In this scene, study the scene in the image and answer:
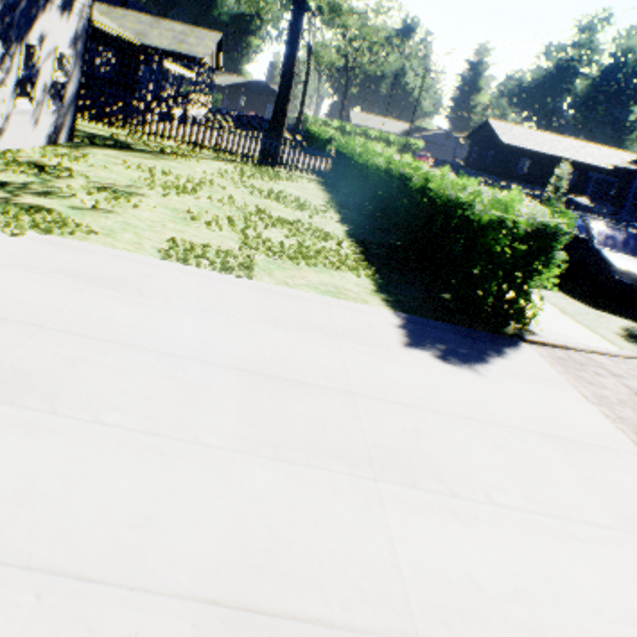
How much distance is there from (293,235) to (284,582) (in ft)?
28.6

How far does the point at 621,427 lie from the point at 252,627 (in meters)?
4.88

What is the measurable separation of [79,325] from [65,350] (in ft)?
1.76

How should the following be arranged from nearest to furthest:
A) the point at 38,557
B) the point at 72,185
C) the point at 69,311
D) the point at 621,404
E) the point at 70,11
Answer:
the point at 38,557 < the point at 69,311 < the point at 621,404 < the point at 72,185 < the point at 70,11

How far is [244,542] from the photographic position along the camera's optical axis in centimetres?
327

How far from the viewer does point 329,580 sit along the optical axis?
126 inches

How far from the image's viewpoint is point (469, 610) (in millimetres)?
3289

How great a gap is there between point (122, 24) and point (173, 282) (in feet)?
121

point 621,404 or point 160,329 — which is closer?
point 160,329

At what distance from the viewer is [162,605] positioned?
2761 millimetres

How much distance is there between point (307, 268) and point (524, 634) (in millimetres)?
6570

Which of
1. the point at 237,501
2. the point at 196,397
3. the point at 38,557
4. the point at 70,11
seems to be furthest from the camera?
the point at 70,11

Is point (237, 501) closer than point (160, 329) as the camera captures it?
Yes

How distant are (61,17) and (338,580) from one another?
15.1m

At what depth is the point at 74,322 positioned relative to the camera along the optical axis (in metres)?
5.19

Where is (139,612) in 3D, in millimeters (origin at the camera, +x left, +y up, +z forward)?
(810, -1291, 2692)

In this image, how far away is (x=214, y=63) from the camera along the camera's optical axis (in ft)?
142

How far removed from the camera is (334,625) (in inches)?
116

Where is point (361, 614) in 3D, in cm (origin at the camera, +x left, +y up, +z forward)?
(-20, -143, 305)

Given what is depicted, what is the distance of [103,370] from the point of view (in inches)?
178

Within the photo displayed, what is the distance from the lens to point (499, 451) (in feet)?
16.6

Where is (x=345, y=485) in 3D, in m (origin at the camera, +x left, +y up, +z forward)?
(-0.16, -1.08, 4.01)

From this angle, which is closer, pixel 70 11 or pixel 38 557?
pixel 38 557
